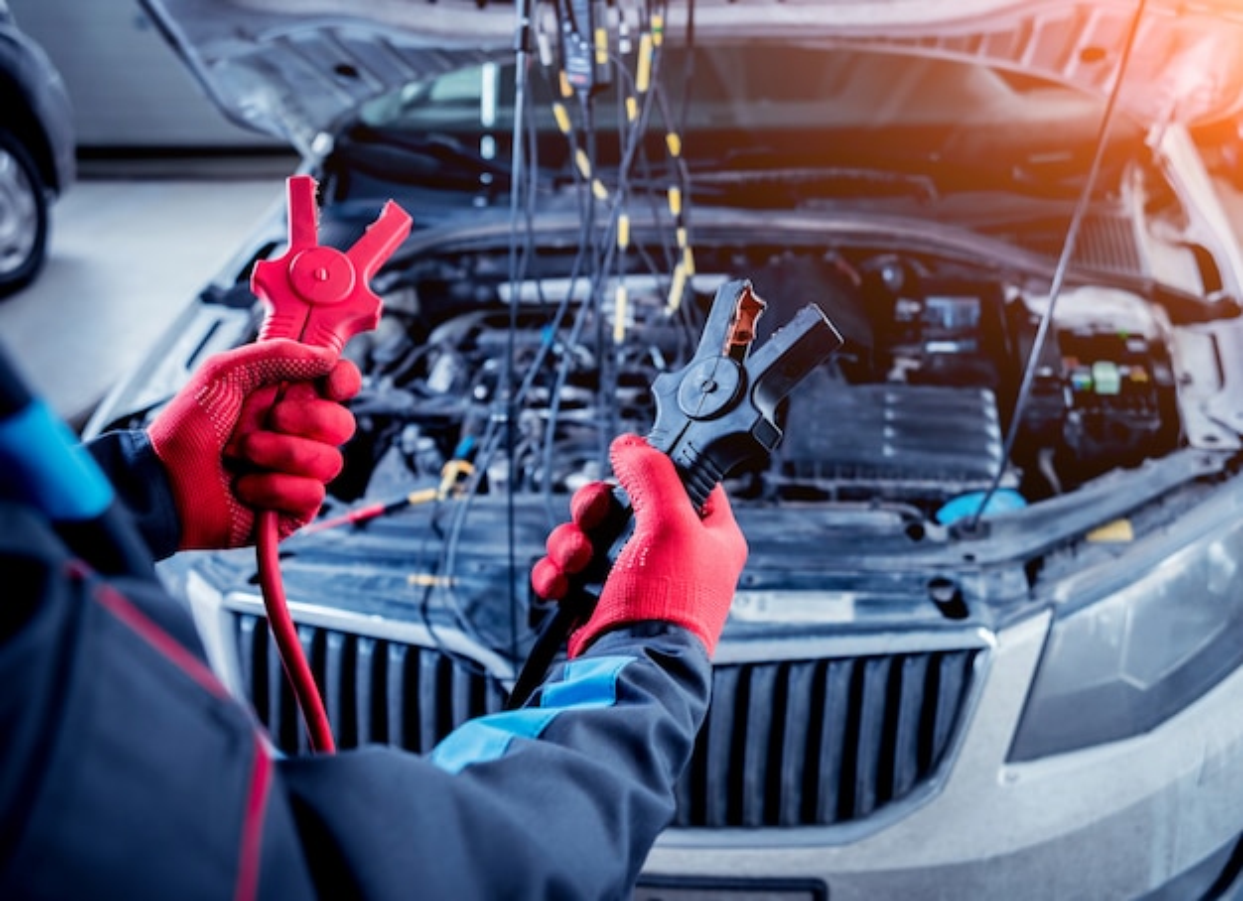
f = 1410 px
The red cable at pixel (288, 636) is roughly twelve millimetres across.
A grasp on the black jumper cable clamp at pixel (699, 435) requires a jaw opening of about seventy-eight millimetres.
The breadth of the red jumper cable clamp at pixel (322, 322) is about seventy-eight millimetres.
